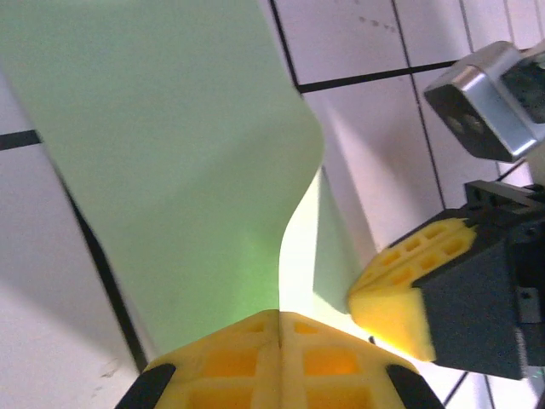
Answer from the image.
please estimate depth for point 63,71 Looks like 9.8 cm.
In terms of distance to the camera, which is greater: point 449,275 or point 23,353? Point 449,275, by depth.
From the camera, how far is point 179,82? About 11.9 cm.
What is the depth value of point 153,239? About 11.0 cm from the camera.
